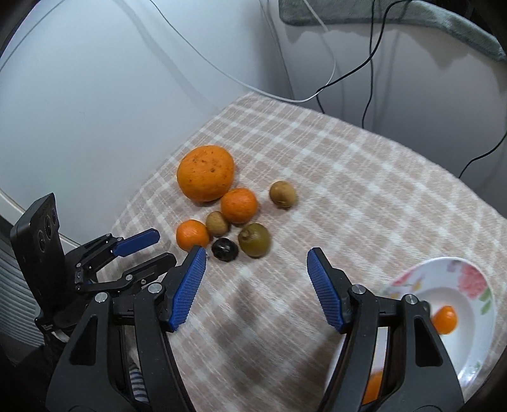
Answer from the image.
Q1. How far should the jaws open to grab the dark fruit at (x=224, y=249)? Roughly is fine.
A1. 0.03m

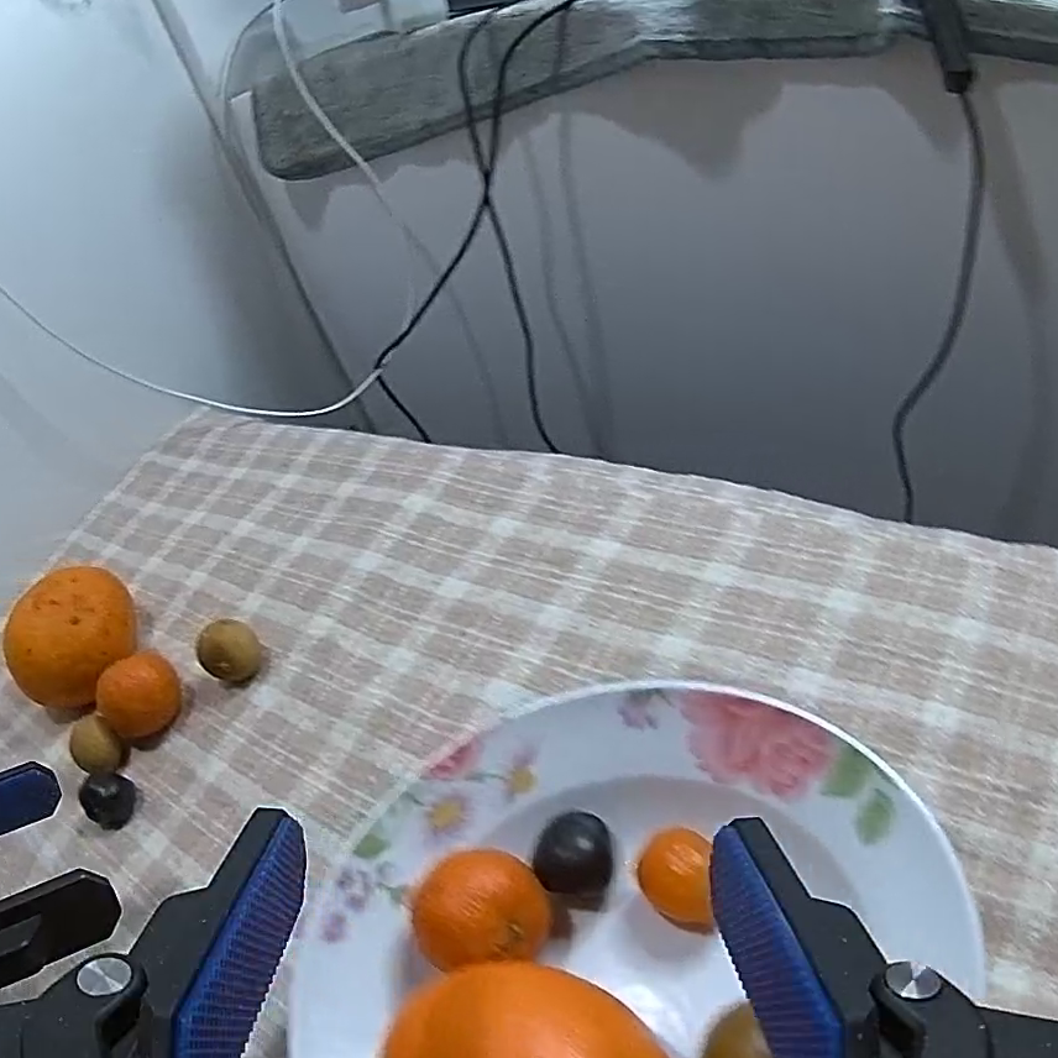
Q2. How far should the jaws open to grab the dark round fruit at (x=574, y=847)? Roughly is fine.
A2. 0.02m

